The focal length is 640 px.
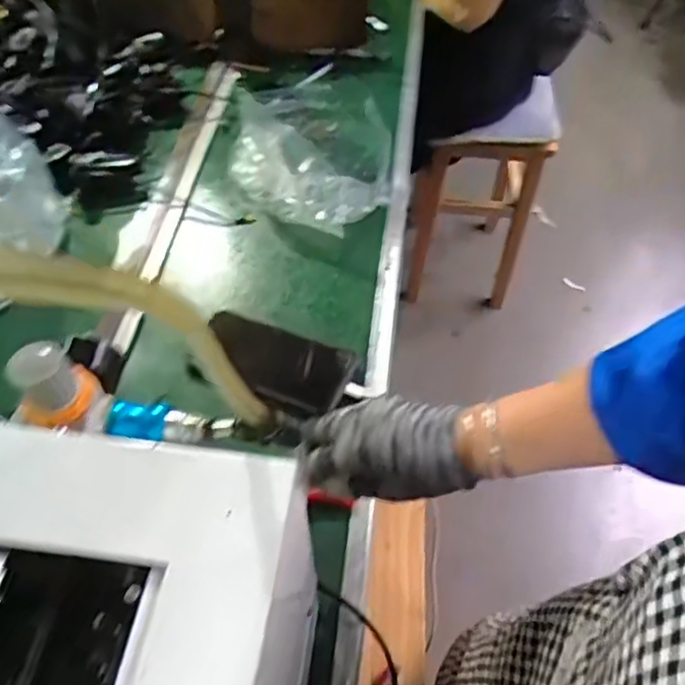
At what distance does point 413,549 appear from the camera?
0.78 m

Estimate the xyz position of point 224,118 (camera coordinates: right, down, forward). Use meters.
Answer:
(-0.168, -0.319, 0.906)

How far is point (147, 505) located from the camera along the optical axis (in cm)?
28.7

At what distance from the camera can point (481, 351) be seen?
171.2 centimetres

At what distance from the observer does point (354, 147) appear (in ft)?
2.56

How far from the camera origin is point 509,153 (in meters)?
1.28

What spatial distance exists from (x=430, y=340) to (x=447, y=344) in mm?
50

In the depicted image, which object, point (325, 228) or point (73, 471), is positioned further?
point (325, 228)

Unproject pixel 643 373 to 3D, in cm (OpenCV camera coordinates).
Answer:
(17.9, 1.9, 37.8)

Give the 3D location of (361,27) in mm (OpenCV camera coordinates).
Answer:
(29, -498, 1007)

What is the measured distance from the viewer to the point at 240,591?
0.27 m

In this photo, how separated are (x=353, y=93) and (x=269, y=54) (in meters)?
0.25

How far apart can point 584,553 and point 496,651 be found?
94.4cm

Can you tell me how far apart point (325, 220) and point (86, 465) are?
19.59 inches

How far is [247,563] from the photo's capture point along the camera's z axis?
0.27m

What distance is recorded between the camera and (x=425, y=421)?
0.46 m

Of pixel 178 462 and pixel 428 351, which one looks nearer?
pixel 178 462

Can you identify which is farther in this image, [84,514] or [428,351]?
[428,351]

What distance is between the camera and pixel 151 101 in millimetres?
879

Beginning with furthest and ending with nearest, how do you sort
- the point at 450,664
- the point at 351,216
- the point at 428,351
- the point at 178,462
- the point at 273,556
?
1. the point at 428,351
2. the point at 351,216
3. the point at 450,664
4. the point at 178,462
5. the point at 273,556

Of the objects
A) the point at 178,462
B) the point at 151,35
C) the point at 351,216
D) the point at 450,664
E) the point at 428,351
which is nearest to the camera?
the point at 178,462

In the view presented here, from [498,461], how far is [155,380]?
370mm

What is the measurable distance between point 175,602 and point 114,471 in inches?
2.76
